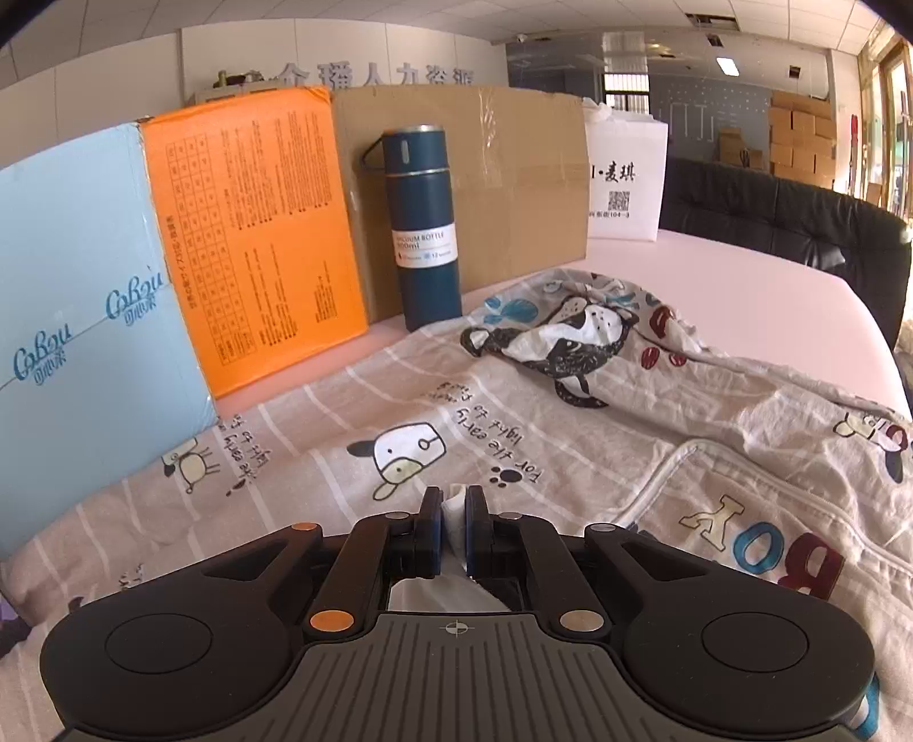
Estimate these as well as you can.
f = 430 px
Prompt: Which side of the orange board located at [257, 240] would you tap to send it toward the middle of the picture, left or right?
Response: left

Prompt: A person stands in front of the camera, facing it. Which of their hands, left or right, is nearer to the white bag located at [625, 182]?
Response: left

